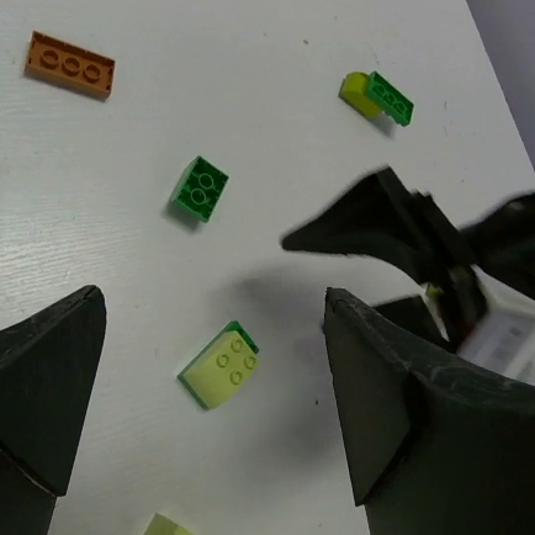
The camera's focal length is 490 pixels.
**Question:** A gripper sweeps horizontally across the image from the left edge to the right edge. Which does it pass first, the numbered dark green lego near (202, 184) or the orange lego near (57, 61)?
**Answer:** the orange lego

**Question:** If air were blown at the orange lego near (57, 61) from the outside inward toward the photo's middle, which way would the orange lego near (57, 61) be pushed, left or right?
**Answer:** right

**Question:** In image coordinates where y increases downward, which object has the smaller y value: the numbered dark green lego near (202, 184) or the orange lego near (57, 61)?
**Answer:** the orange lego

